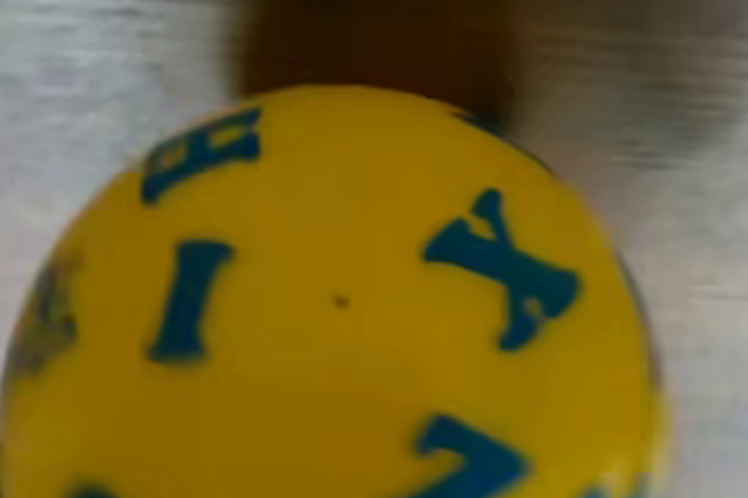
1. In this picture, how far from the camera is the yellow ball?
About 5.9 cm from the camera.
